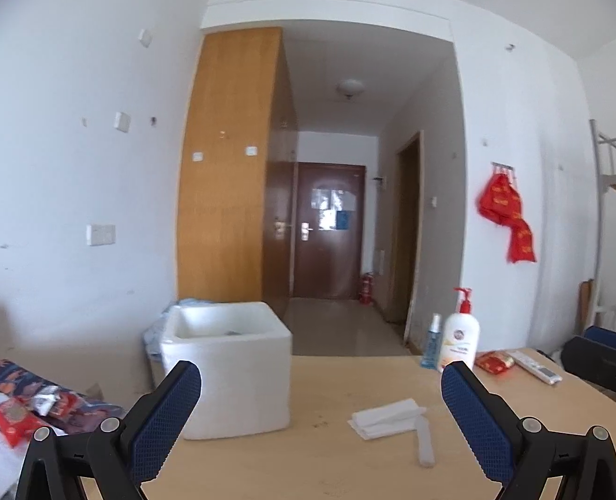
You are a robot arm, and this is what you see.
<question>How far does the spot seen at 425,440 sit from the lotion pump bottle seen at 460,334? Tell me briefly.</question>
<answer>roughly 26.0 centimetres</answer>
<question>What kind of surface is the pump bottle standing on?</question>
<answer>A light wood-coloured tabletop</answer>
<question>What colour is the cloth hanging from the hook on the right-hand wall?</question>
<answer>Red</answer>
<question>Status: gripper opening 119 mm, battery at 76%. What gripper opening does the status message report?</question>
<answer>The reported gripper opening is 119 mm.</answer>
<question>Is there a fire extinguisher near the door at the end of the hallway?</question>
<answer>Yes, there is a fire extinguisher on the floor by the door.</answer>
